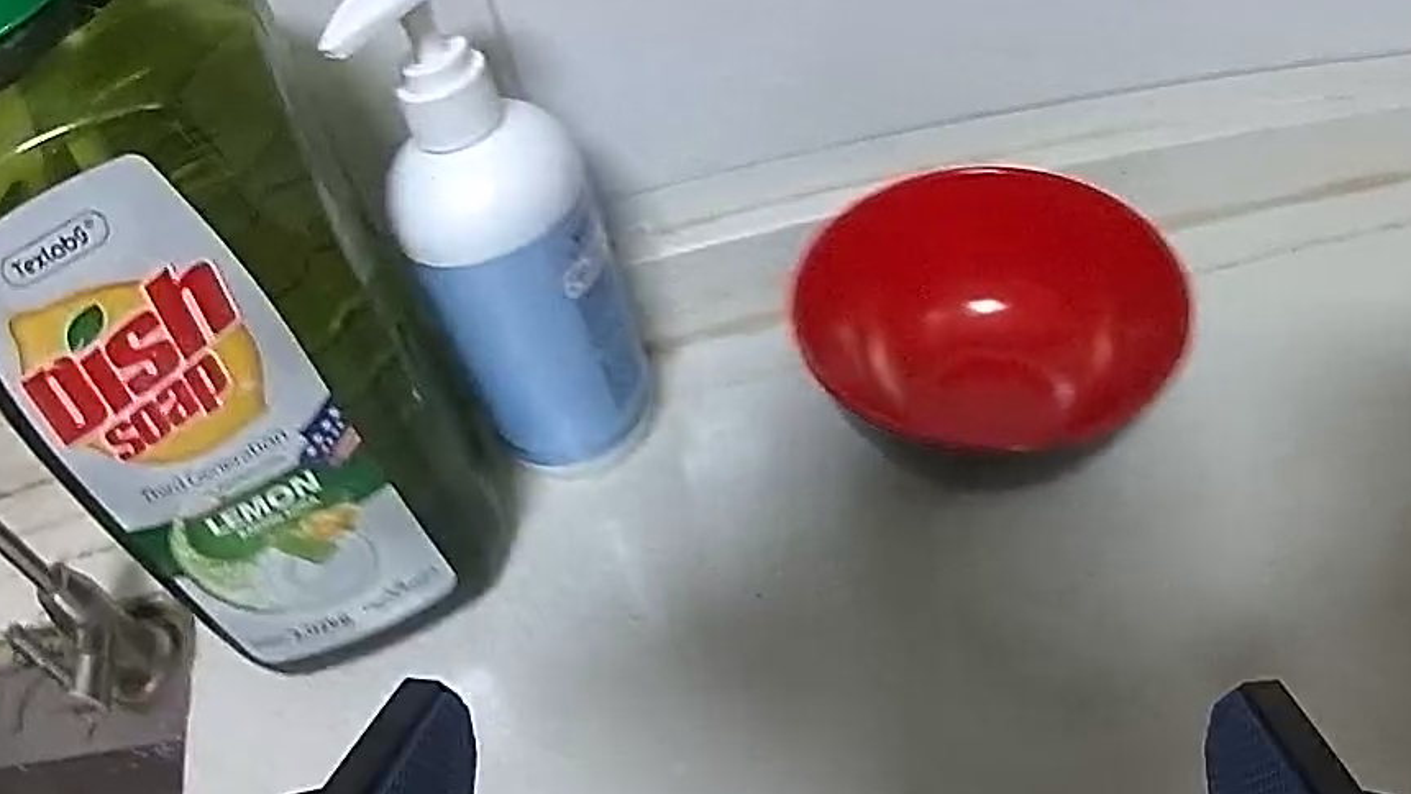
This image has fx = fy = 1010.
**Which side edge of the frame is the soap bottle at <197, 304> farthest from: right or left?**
Right

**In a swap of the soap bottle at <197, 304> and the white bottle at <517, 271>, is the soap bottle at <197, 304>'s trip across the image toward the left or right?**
Right

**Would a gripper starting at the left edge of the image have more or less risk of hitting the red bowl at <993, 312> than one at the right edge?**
Less

